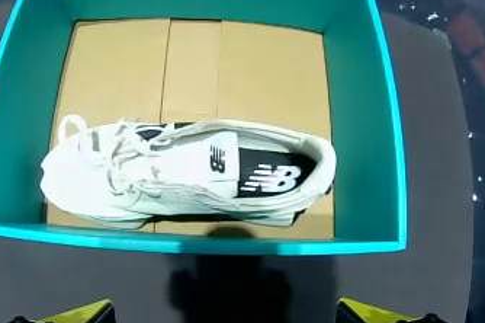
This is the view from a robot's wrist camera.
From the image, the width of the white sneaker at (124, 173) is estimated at 7.5 centimeters.
